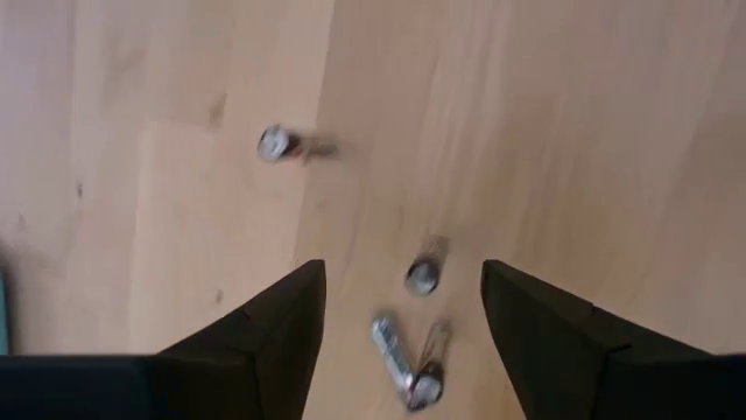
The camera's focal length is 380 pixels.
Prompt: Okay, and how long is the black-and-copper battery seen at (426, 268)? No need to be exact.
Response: about 3cm

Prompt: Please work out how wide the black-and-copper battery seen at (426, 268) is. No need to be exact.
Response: about 1cm

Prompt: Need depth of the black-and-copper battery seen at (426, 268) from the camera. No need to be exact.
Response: about 16cm

